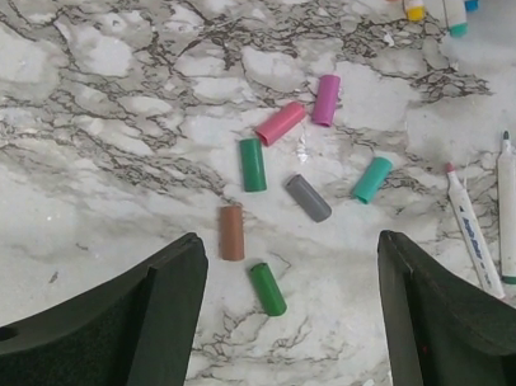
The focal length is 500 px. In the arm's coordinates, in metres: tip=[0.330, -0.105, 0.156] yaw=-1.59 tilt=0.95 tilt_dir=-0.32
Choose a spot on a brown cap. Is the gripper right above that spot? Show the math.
Brown cap: at (231, 238)
Where the gripper would land: (202, 218)
Gap right in the image ≈ 0.015 m
Gap up in the image ≈ -0.011 m
Image right, in the arm's axes = (cos(yaw), sin(yaw)) = (cos(-1.59), sin(-1.59)) = (-0.019, -1.000)
Image up, in the arm's axes = (-sin(yaw), cos(yaw)) = (1.000, -0.019)
Move = gap right × image right + gap up × image up = 0.015 × (-0.019, -1.000) + (-0.011) × (1.000, -0.019) = (-0.011, -0.015) m
New position = tip + move = (0.330, -0.105) + (-0.011, -0.015) = (0.319, -0.120) m
Distance to move = √((-0.011)² + (-0.015)²) = 0.019 m
Lined up (within 0.02 m)? 0.019 < 0.02, so yes
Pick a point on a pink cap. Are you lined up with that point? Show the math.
Pink cap: at (282, 122)
Where the gripper would land: (202, 218)
Gap right in the image ≈ 0.045 m
Gap up in the image ≈ 0.055 m
Image right, in the arm's axes = (cos(yaw), sin(yaw)) = (cos(-1.59), sin(-1.59)) = (-0.019, -1.000)
Image up, in the arm's axes = (-sin(yaw), cos(yaw)) = (1.000, -0.019)
Move = gap right × image right + gap up × image up = 0.045 × (-0.019, -1.000) + 0.055 × (1.000, -0.019) = (0.054, -0.046) m
New position = tip + move = (0.330, -0.105) + (0.054, -0.046) = (0.384, -0.151) m
Distance to move = √(0.054² + (-0.046)²) = 0.071 m
Lined up (within 0.02 m)? 0.071 ≥ 0.02, so no
